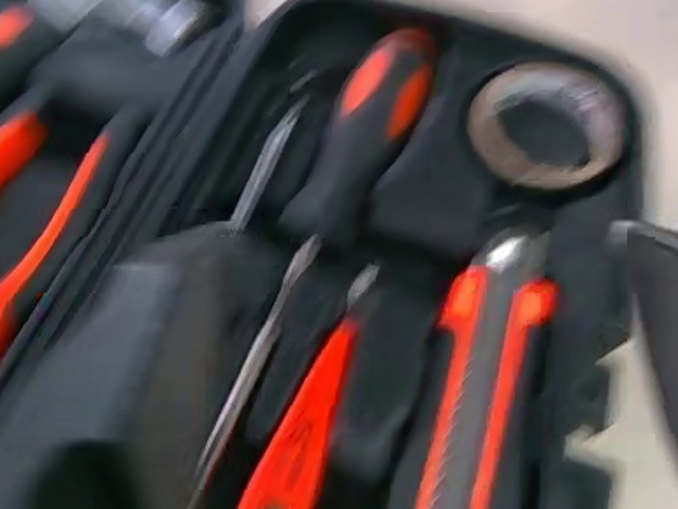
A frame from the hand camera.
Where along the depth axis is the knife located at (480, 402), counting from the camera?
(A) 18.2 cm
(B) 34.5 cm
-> A
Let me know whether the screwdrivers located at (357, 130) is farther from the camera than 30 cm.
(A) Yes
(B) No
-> B
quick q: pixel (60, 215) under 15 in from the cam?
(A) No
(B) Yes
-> B
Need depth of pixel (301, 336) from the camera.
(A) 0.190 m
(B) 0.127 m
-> A
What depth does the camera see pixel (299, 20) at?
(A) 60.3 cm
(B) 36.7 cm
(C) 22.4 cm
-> C
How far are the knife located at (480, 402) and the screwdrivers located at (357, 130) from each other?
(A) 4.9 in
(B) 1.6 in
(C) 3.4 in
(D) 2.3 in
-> C
